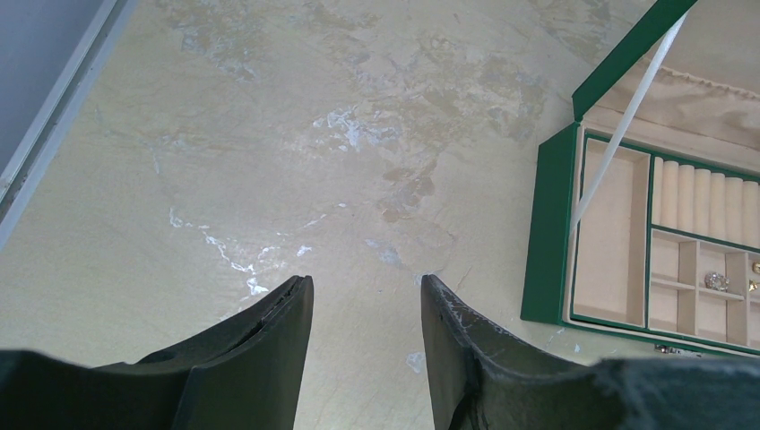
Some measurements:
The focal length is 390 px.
If the gripper had to move its fingertip point to the small silvery trinket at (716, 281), what x, y, z displacement in inches along the camera axes (x right, y down, z forward) would that be? (11.7, 1.2, 7.3)
